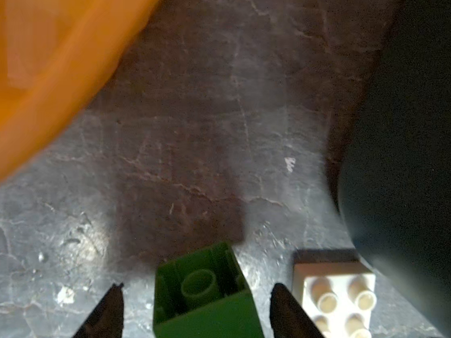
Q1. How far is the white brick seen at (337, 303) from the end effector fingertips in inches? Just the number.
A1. 2.4

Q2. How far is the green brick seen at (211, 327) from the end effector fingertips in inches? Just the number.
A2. 0.4

